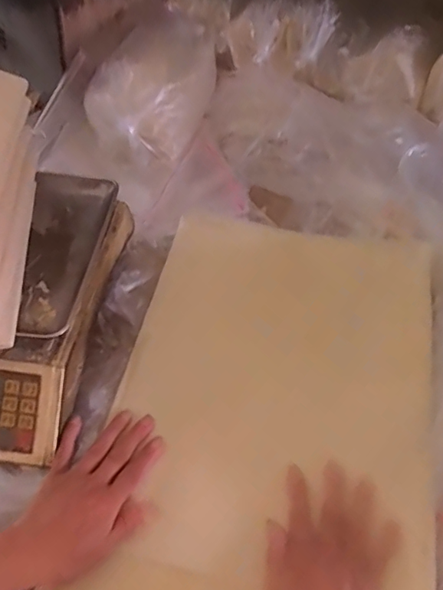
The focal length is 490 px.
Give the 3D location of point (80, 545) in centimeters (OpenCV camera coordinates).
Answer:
(-11.8, 20.9, 40.8)

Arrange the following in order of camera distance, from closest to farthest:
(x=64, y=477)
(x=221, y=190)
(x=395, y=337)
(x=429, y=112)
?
(x=64, y=477) < (x=395, y=337) < (x=221, y=190) < (x=429, y=112)

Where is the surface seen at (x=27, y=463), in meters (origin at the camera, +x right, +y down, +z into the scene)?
(-0.184, 0.160, 0.464)

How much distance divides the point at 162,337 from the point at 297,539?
0.812 feet

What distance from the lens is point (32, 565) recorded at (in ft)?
1.267

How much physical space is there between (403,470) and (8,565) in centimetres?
35.5

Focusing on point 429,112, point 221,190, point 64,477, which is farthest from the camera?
point 429,112

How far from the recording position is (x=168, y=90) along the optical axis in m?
0.727

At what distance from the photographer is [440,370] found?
0.529m

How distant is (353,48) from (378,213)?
1.155 ft

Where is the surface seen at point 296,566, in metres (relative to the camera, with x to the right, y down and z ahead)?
(0.065, 0.237, 0.424)

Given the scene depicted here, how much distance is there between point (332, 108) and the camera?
794 mm

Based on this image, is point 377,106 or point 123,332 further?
point 377,106

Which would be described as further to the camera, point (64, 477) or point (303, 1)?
point (303, 1)

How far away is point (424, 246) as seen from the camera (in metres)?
0.641

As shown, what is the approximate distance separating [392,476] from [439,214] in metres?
0.377

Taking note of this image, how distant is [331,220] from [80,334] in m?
0.387

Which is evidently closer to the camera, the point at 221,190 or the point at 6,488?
the point at 6,488

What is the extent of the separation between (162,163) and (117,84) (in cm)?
13.0

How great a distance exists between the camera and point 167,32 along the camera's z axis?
2.752ft

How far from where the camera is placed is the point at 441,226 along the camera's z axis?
65.8cm

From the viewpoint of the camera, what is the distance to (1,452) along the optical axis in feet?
1.529

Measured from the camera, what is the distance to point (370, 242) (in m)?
0.663
